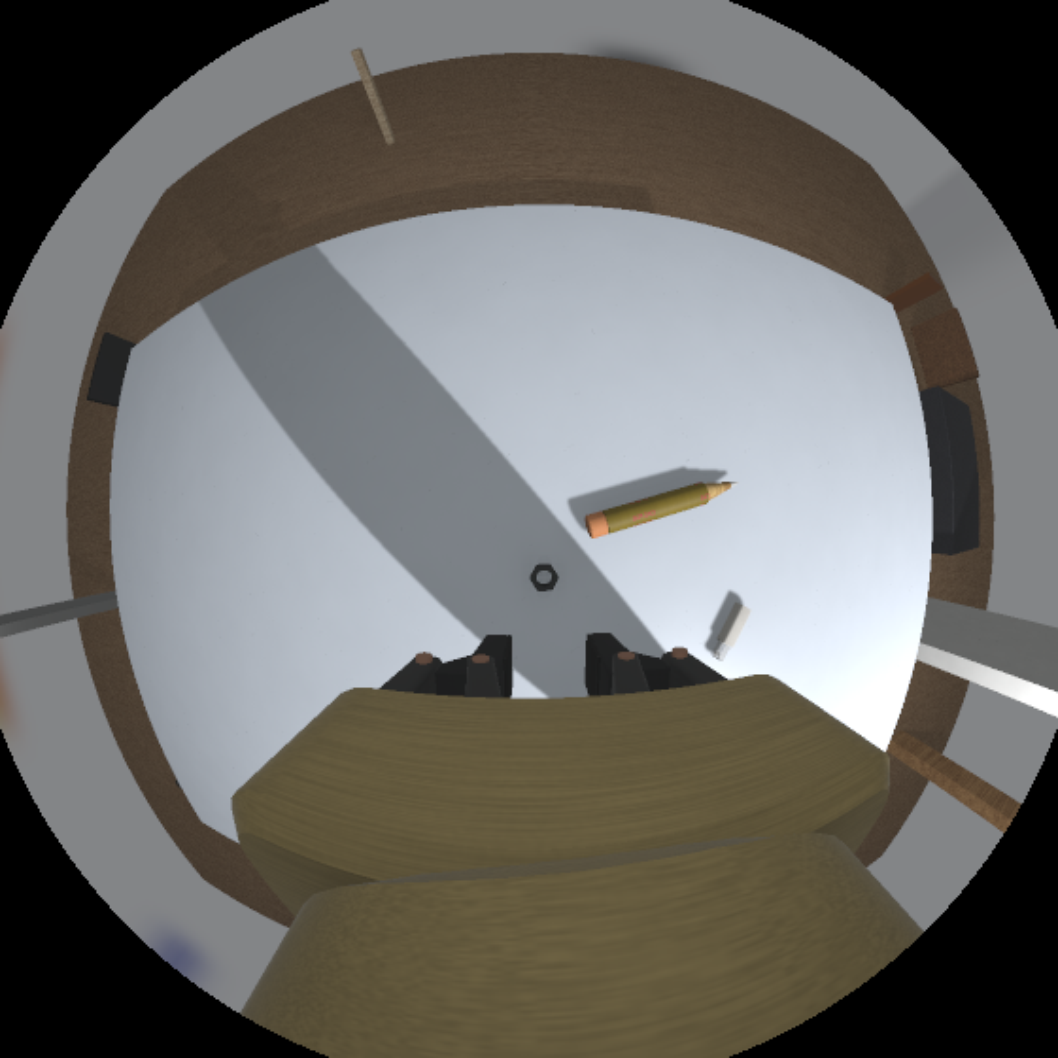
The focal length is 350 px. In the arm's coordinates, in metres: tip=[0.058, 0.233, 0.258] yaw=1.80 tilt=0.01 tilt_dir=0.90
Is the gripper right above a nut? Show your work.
Nut: pixel (543, 586)
Spot straight below the gripper: (538, 577)
Gap right in the picture ≈ 0.003 m
Gap up in the picture ≈ -0.005 m
Picture right, in the arm's axes = (cos(yaw), sin(yaw)) = (cos(1.80), sin(1.80)) = (-0.227, 0.974)
Picture up, in the arm's axes = (-sin(yaw), cos(yaw)) = (-0.974, -0.227)
Move = gap right × picture right + gap up × picture up = 0.003 × (-0.227, 0.974) + (-0.005) × (-0.974, -0.227) = (0.004, 0.004) m
Target = tip + move = (0.058, 0.233) + (0.004, 0.004) = (0.062, 0.237) m
Distance to move = √(0.004² + 0.004²) = 0.006 m
Lined up (within 0.02 m)? 0.006 < 0.02, so yes
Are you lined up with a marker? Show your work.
Marker: pixel (652, 507)
Spot straight below the gripper: (538, 577)
Gap right in the picture ≈ 0.086 m
Gap up in the picture ≈ 0.054 m
Picture right, in the arm's axes = (cos(yaw), sin(yaw)) = (cos(1.80), sin(1.80)) = (-0.227, 0.974)
Picture up, in the arm's axes = (-sin(yaw), cos(yaw)) = (-0.974, -0.227)
Move = gap right × picture right + gap up × picture up = 0.086 × (-0.227, 0.974) + 0.054 × (-0.974, -0.227) = (-0.072, 0.072) m
Target = tip + move = (0.058, 0.233) + (-0.072, 0.072) = (-0.014, 0.305) m
Distance to move = √((-0.072)² + 0.072²) = 0.102 m
Lined up (within 0.02 m)? 0.102 ≥ 0.02, so no
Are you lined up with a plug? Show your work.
Plug: pixel (730, 631)
Spot straight below the gripper: (538, 577)
Gap right in the picture ≈ 0.166 m
Gap up in the picture ≈ -0.052 m
Picture right, in the arm's axes = (cos(yaw), sin(yaw)) = (cos(1.80), sin(1.80)) = (-0.227, 0.974)
Picture up, in the arm's axes = (-sin(yaw), cos(yaw)) = (-0.974, -0.227)
Move = gap right × picture right + gap up × picture up = 0.166 × (-0.227, 0.974) + (-0.052) × (-0.974, -0.227) = (0.013, 0.173) m
Target = tip + move = (0.058, 0.233) + (0.013, 0.173) = (0.071, 0.406) m
Distance to move = √(0.013² + 0.173²) = 0.173 m
Lined up (within 0.02 m)? 0.173 ≥ 0.02, so no
